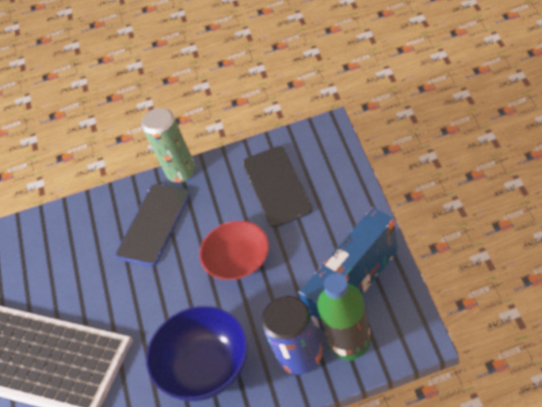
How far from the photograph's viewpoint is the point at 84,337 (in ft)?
3.985

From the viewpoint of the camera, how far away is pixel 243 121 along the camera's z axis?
2.381 meters

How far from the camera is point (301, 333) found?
1.032 metres

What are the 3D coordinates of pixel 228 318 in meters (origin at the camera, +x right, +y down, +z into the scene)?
(-0.062, 0.166, 1.150)

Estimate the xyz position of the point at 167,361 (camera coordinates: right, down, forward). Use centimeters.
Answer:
(-15.0, 23.0, 115.8)

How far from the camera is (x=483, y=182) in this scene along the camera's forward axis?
2088 mm

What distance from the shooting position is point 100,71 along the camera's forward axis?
261.8 cm

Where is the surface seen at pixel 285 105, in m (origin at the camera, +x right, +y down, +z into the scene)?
(0.044, -0.294, 2.388)

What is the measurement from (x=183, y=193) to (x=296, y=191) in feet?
0.628

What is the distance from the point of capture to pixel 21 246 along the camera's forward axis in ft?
4.469

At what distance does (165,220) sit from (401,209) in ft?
3.025

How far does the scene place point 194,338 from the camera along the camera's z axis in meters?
1.180

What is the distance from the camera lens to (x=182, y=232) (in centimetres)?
131.6

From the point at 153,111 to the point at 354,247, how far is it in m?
0.406

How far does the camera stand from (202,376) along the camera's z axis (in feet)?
3.775

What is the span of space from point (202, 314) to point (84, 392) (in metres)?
0.199
